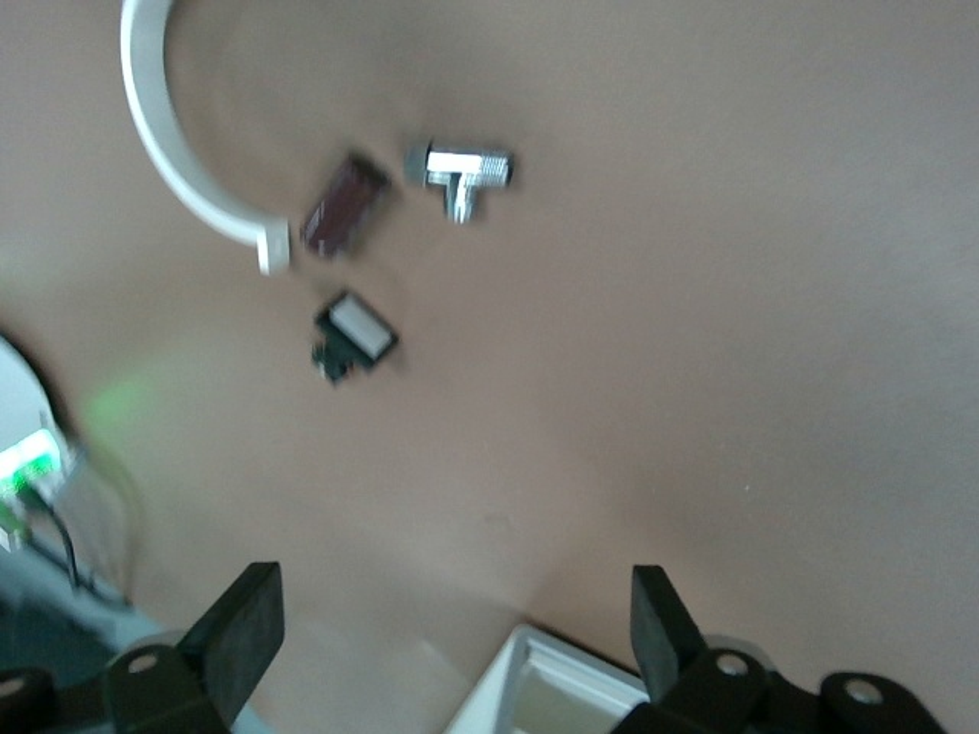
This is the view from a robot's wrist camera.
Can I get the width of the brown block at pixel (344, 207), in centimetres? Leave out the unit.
3

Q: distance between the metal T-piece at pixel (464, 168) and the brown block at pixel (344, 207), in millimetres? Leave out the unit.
76

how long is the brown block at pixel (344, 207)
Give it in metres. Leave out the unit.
0.06

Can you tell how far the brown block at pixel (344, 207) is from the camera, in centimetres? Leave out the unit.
34

